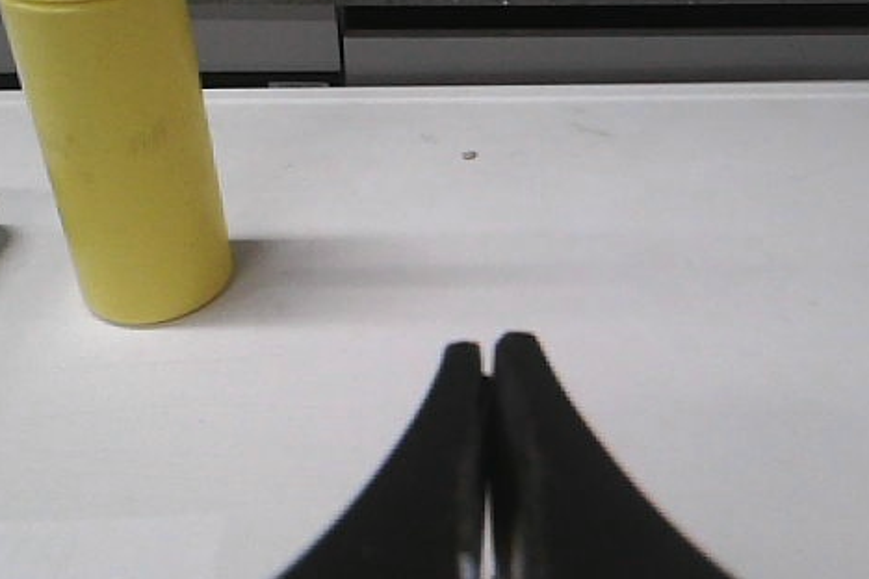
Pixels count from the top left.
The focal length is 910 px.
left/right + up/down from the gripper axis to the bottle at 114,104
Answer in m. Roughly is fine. left 0.14 m, down 0.03 m
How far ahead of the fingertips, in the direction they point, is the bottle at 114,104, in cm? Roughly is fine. 22 cm
